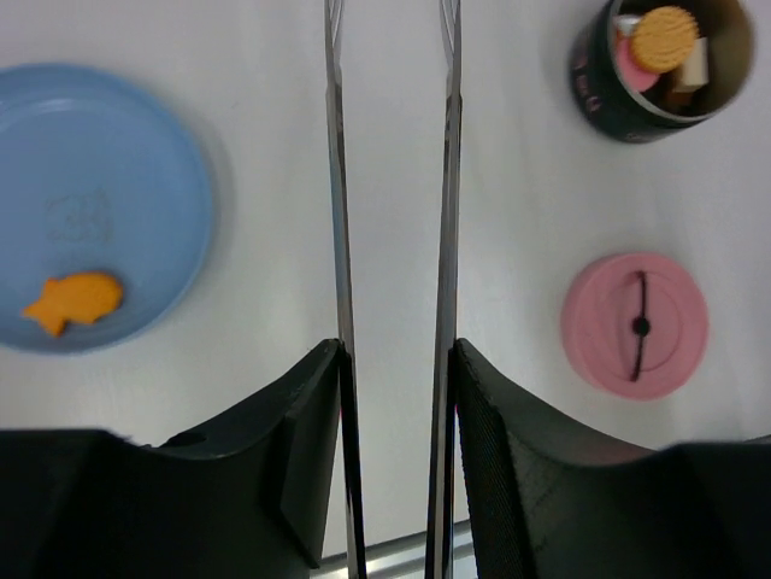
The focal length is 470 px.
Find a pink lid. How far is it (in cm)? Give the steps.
Location: (604, 337)
Opposite edges: (634, 253), (634, 398)
Apparent size = 398 − 253 = 145 px
Actual size ≈ 11.9 cm
Distance from the camera = focal length × actual size ÷ apparent size = 470 × 11.9 ÷ 145 = 38.6 cm
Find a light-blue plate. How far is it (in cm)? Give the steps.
Location: (105, 192)
Opposite edges: (106, 74), (106, 344)
Apparent size = 344 − 74 = 270 px
Actual size ≈ 18.8 cm
Distance from the camera = focal length × actual size ÷ apparent size = 470 × 18.8 ÷ 270 = 32.7 cm
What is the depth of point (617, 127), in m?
0.37
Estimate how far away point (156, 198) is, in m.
0.34
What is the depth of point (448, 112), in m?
0.38
